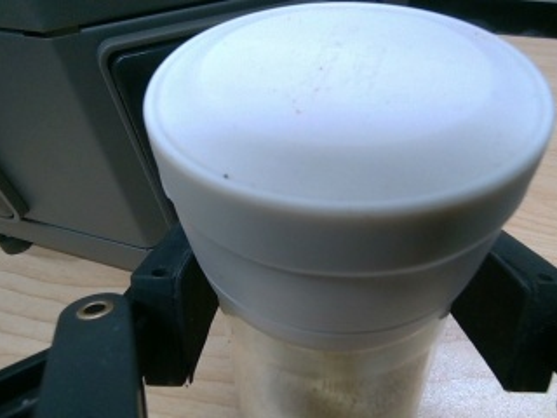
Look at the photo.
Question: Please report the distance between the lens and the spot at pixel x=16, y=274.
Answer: 15.1 centimeters

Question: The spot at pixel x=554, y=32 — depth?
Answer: 160.6 centimeters

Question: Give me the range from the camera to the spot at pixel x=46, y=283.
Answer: 14.7 centimeters

